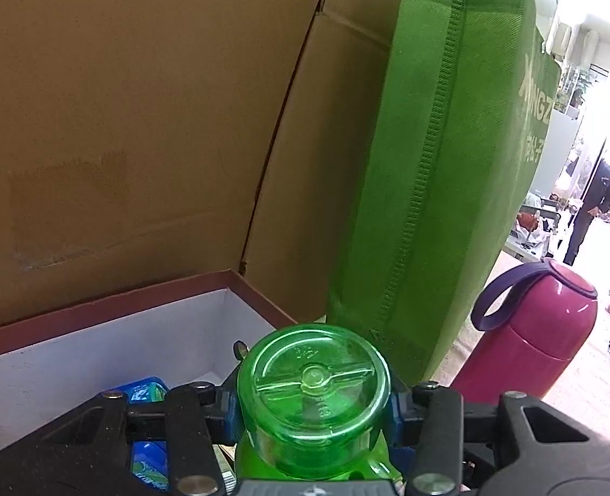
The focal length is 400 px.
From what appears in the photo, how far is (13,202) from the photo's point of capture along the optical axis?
0.153m

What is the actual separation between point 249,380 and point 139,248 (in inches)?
6.32

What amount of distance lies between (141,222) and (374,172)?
173 mm

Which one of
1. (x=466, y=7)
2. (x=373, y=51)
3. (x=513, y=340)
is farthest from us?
(x=373, y=51)

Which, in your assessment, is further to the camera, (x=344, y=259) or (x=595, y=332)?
(x=595, y=332)

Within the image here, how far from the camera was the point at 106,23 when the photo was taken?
0.145 meters

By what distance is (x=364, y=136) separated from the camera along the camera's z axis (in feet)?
1.222

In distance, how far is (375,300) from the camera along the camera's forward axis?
0.334 metres

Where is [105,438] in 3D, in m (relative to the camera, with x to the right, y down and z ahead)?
(-0.045, 0.041, 0.073)

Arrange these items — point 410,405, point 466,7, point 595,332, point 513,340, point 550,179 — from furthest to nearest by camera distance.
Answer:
point 550,179
point 595,332
point 466,7
point 513,340
point 410,405

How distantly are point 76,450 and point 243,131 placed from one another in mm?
235

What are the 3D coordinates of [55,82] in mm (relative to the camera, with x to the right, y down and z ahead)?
(-112, -76, 142)

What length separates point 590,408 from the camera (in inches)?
16.23

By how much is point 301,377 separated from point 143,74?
16.4cm

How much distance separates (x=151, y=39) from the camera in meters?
0.170

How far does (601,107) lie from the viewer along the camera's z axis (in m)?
1.733

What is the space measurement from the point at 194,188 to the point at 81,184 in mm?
84

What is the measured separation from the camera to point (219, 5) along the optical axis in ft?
0.615

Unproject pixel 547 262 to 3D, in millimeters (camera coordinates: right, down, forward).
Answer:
(147, 7, 210)

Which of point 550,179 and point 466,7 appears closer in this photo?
point 466,7

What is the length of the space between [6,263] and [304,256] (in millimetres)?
286

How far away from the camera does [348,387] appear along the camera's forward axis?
0.114 m

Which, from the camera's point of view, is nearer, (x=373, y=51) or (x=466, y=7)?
(x=466, y=7)
